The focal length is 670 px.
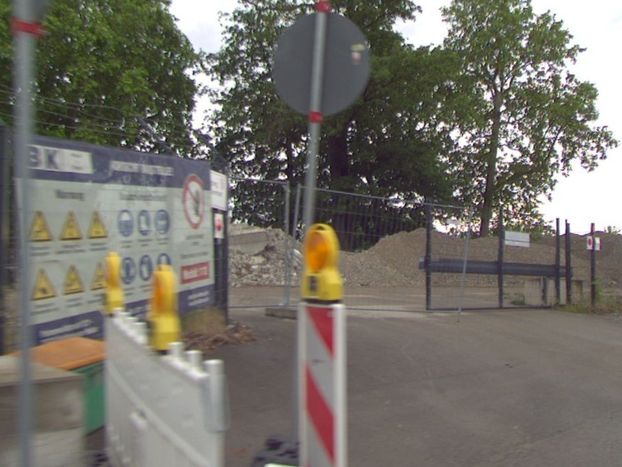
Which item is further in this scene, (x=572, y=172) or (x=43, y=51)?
(x=572, y=172)

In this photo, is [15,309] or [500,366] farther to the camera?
[500,366]

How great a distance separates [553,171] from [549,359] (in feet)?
128

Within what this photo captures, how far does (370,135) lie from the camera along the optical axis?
4079 centimetres

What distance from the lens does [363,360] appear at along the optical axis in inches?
312

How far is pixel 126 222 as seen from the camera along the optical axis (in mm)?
6609

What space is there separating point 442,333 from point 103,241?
5849 mm

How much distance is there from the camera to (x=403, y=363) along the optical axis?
8.06 m

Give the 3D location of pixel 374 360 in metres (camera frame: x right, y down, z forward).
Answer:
(0.76, 1.47, 7.95)

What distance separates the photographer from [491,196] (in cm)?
4806

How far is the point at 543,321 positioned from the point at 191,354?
793 cm

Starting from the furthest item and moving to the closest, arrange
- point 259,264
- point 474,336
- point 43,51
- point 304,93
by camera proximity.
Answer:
1. point 259,264
2. point 474,336
3. point 304,93
4. point 43,51

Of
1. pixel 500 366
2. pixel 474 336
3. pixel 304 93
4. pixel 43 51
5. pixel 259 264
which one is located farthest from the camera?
pixel 259 264

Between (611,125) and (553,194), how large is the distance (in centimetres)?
705

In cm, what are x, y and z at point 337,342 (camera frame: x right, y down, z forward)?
(35, 138, 866)

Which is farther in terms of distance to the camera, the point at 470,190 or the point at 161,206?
the point at 470,190

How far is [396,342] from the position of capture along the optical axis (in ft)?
29.6

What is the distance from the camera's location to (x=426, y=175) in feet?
134

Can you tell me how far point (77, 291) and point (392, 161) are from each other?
40208mm

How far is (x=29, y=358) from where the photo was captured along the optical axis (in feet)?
14.9

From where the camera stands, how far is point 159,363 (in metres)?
6.71

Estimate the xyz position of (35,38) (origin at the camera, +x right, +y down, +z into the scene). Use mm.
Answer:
(-1035, -704, 2541)

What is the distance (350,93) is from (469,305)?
1073 cm
